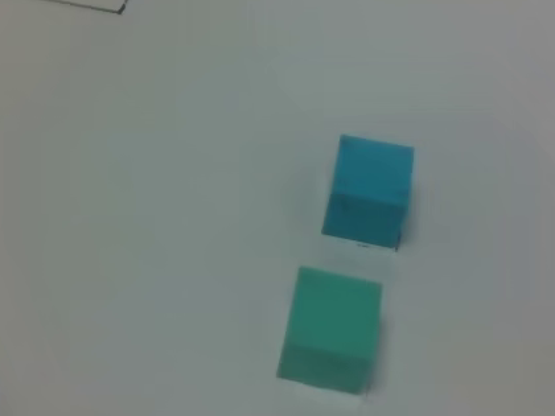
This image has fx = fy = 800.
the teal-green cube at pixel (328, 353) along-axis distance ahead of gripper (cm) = 19
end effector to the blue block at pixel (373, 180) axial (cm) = 27
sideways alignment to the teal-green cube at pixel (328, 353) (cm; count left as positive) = -4
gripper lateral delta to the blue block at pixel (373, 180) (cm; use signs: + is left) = -7
